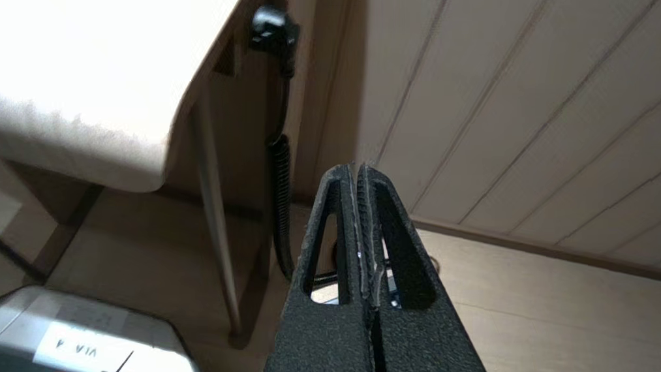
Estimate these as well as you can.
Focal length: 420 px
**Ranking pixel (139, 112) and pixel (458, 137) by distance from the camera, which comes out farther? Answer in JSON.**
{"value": "pixel (458, 137)"}

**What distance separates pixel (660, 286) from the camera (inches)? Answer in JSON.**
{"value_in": 42.8}

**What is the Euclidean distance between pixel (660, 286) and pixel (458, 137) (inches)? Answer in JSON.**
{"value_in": 30.1}

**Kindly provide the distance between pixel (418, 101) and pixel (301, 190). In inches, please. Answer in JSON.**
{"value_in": 16.8}

